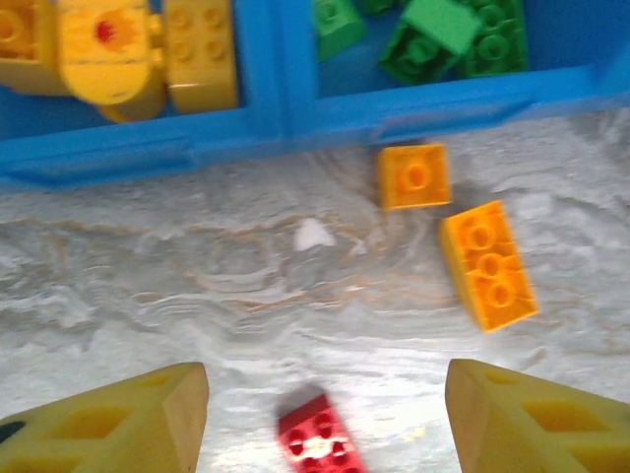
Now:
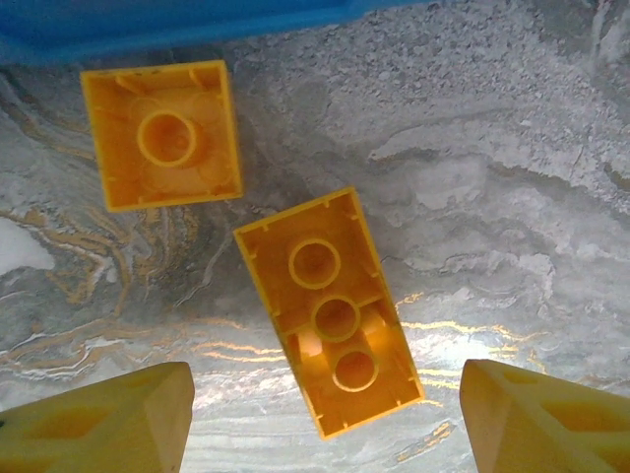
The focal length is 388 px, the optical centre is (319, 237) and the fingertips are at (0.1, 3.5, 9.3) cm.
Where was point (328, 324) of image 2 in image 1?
[486, 270]
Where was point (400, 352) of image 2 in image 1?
[522, 286]
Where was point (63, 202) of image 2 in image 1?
[343, 211]
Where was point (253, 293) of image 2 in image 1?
[434, 262]
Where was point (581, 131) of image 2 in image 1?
[601, 179]
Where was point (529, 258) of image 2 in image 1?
[580, 248]
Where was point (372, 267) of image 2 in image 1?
[508, 239]
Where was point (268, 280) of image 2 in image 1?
[460, 244]
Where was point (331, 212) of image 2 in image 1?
[488, 212]
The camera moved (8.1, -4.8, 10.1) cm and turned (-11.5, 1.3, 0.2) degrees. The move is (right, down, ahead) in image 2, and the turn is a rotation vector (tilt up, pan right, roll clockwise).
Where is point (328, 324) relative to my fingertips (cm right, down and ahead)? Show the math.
In image 1: (486, 270)
Lens distortion: small
Corrected for the turn = (486, 270) rotated by (11.5, -1.3, -0.2) degrees = (476, 191)
Shift in x = 476 - 328 = 148 px
Pixels from centre = 476 - 319 = 157 px
Depth = (focal length × move right - pixels from centre × move ahead) / shift = (388 × 8.1 - 157 × 10.1) / 148 = (3142.8 - 1585.7) / 148 = 1557.1 / 148 = 10.5 cm
Right of the camera = (x - centre x) × depth / focal length = (328 - 319) × 10.5 / 388 = 0.2 cm
Down from the camera = (y - centre y) × depth / focal length = (324 - 237) × 10.5 / 388 = 2.4 cm
From the fingertips = (right, down, depth) - fingertips = (0.2, 2.4, 10.5) - (0.1, 3.5, 9.3) = (0.1, -1.1, 1.2) cm
Between the fingers? no
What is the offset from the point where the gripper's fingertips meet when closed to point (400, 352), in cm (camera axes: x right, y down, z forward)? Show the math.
In image 1: (522, 286)
Lens distortion: small
Corrected for the turn = (522, 286) rotated by (11.5, -1.3, -0.2) degrees = (510, 207)
Shift in y = 207 - 352 = -145 px
Pixels from centre = 207 - 237 = -30 px
Depth = (focal length × move down - pixels from centre × move ahead) / shift = (388 × (-4.8) - (-30) × 10.1) / (-145) = (-1862.4 - (-303)) / (-145) = -1559.4 / (-145) = 10.8 cm
Right of the camera = (x - centre x) × depth / focal length = (400 - 319) × 10.8 / 388 = 2.3 cm
Down from the camera = (y - centre y) × depth / focal length = (352 - 237) × 10.8 / 388 = 3.2 cm
From the fingertips = (right, down, depth) - fingertips = (2.3, 3.2, 10.8) - (0.1, 3.5, 9.3) = (2.2, -0.3, 1.5) cm
Between the fingers? no
